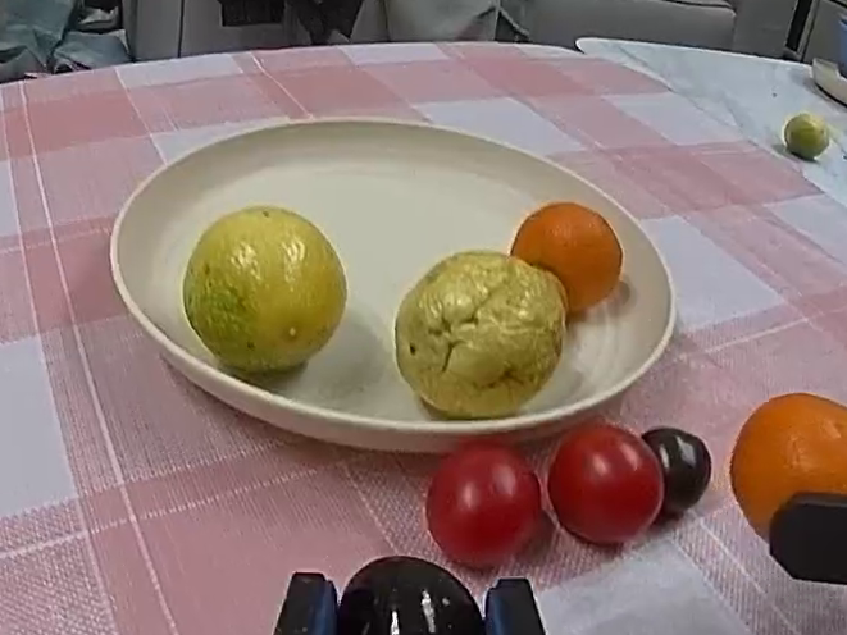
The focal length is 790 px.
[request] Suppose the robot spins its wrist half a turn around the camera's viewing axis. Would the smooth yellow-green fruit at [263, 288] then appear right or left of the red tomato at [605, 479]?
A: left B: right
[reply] B
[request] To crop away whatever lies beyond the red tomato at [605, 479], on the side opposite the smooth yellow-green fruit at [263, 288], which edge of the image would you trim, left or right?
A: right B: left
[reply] A
